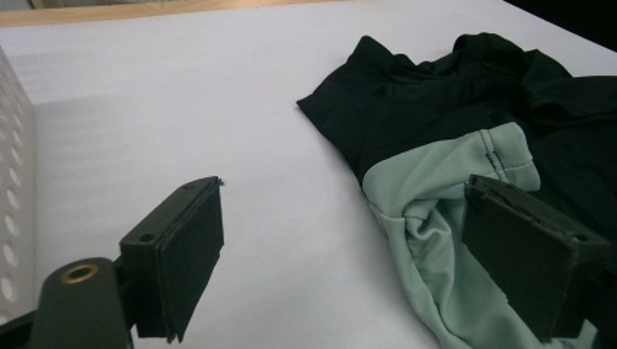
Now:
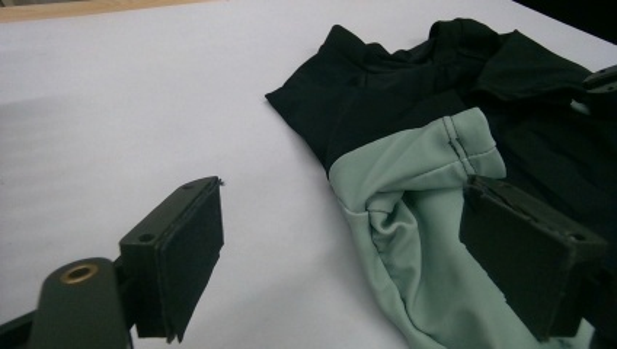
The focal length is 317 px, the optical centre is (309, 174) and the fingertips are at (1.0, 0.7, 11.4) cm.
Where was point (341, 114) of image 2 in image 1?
[373, 123]
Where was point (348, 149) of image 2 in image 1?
[382, 157]
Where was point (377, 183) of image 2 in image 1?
[415, 191]
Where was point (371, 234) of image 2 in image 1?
[407, 240]
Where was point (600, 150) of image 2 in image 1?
out of view
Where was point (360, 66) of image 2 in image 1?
[387, 76]
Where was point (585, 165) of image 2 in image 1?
[612, 180]
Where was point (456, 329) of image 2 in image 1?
[489, 334]
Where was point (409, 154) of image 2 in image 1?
[447, 165]
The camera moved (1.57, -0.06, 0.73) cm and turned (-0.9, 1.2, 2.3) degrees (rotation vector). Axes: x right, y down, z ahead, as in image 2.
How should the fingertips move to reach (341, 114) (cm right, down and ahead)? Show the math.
Same point in image 1: (373, 123)
Lens distortion: small
Without the rotation = (373, 123) rotated by (0.9, -1.2, -2.3) degrees = (364, 116)
Shift in x = 364 - 341 = 23 px
Pixels from centre = 364 - 309 = 55 px
Depth = (focal length * move right - pixels from centre * move ahead) / shift = (317 * 1.57 - 55 * 0.73) / 23 = (497.69 - 40.15) / 23 = 457.54 / 23 = 19.9 cm
Right of the camera = (x - centre x) * depth / focal length = (341 - 309) * 19.9 / 317 = 2.0 cm
Down from the camera = (y - centre y) * depth / focal length = (114 - 174) * 19.9 / 317 = -3.8 cm
From the fingertips = (right, down, depth) - fingertips = (2.0, -3.8, 19.9) - (1.0, 0.7, 11.4) = (1.0, -4.5, 8.5) cm
Would closing now pinch that exact spot? no
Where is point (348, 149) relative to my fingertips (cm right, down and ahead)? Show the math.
Same point in image 1: (382, 157)
Lens distortion: small
Without the rotation = (382, 157) rotated by (0.9, -1.2, -2.3) degrees = (374, 149)
Shift in x = 374 - 348 = 26 px
Pixels from centre = 374 - 309 = 65 px
Depth = (focal length * move right - pixels from centre * move ahead) / shift = (317 * 1.57 - 65 * 0.73) / 26 = (497.69 - 47.45) / 26 = 450.24 / 26 = 17.3 cm
Right of the camera = (x - centre x) * depth / focal length = (348 - 309) * 17.3 / 317 = 2.1 cm
Down from the camera = (y - centre y) * depth / focal length = (149 - 174) * 17.3 / 317 = -1.4 cm
From the fingertips = (right, down, depth) - fingertips = (2.1, -1.4, 17.3) - (1.0, 0.7, 11.4) = (1.1, -2.1, 5.9) cm
Would closing now pinch that exact spot? no
